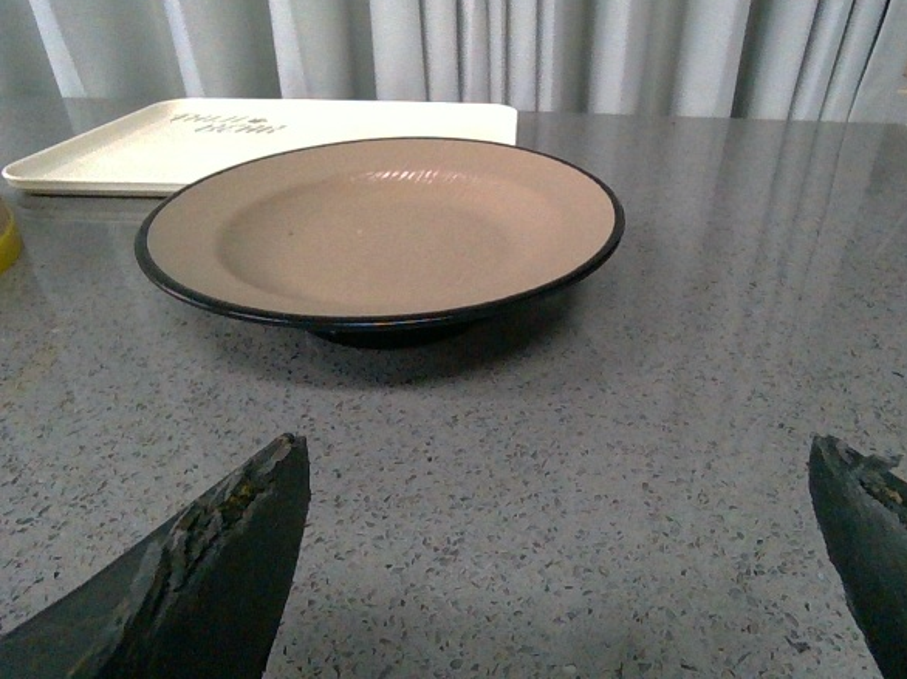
> Am I to the right of the plate at (366, 242), meaning I should slide left? Answer yes or no.
yes
> how far ahead of the gripper tips is the plate at (366, 242) along its axis
Give it in cm. Number only.
24.0
